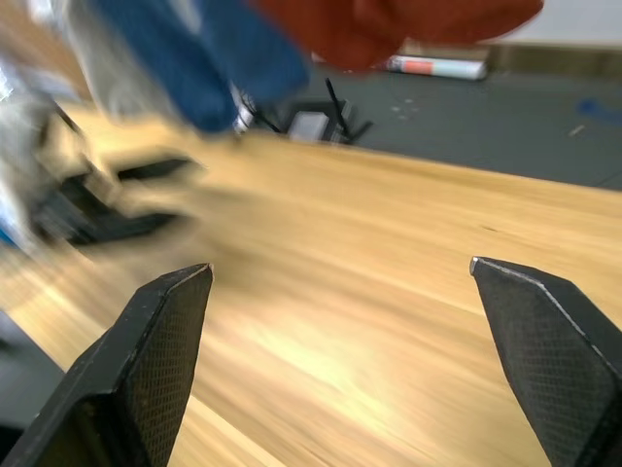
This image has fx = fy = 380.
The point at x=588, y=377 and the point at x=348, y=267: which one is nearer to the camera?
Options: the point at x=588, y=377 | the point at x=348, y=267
the point at x=588, y=377

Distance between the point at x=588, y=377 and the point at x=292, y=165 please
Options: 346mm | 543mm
346mm

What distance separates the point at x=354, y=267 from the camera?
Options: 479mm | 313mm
313mm

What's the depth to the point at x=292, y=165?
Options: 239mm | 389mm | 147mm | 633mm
389mm

